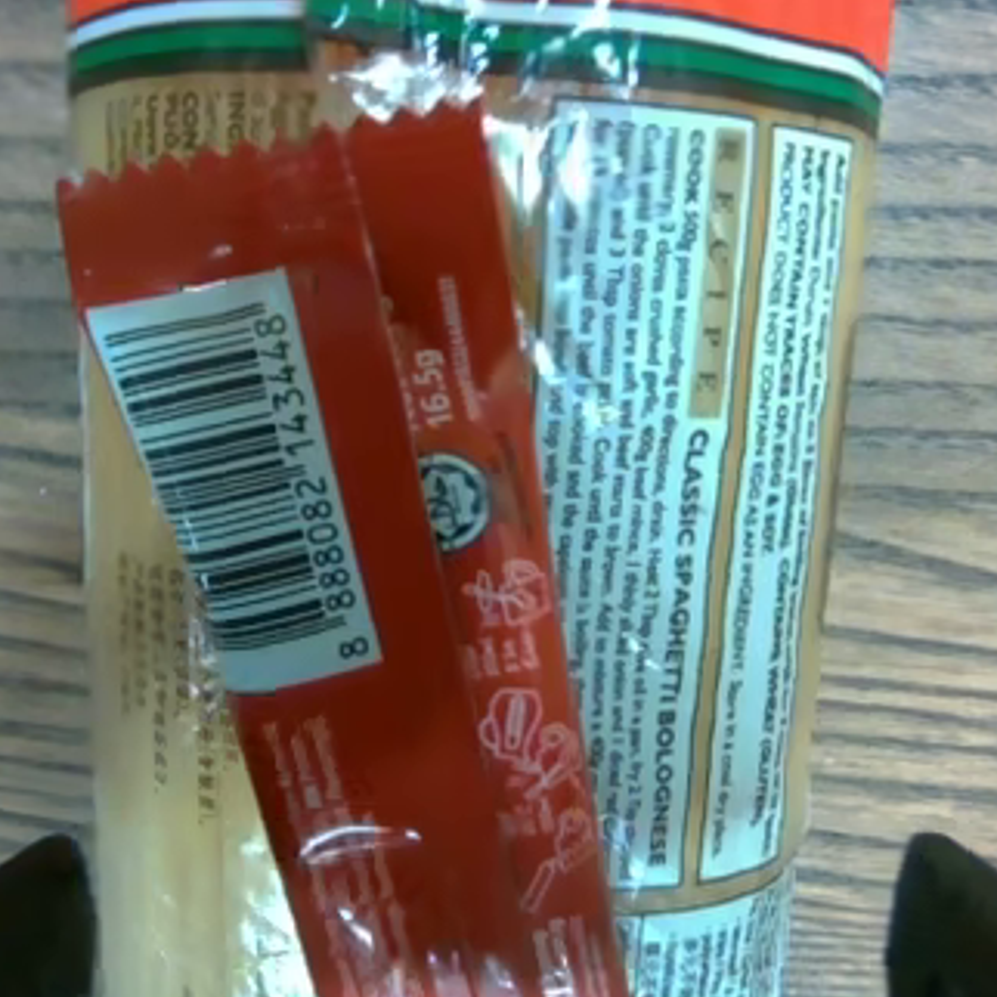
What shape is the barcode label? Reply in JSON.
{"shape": "rectangle"}
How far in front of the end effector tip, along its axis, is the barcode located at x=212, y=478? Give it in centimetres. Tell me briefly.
0.8 centimeters ahead.
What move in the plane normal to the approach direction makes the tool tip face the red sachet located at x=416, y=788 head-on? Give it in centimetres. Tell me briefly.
Approximately 0.5 centimeters left and 1.2 centimeters up.
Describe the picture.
A red sachet with a barcode lies on top of a clear-and-printed pack of pasta on a wood-grain surface.
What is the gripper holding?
Nothing
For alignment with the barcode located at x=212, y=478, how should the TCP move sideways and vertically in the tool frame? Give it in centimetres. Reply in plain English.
2.1 centimeters left and 3.9 centimeters up to line up with the barcode located at x=212, y=478.
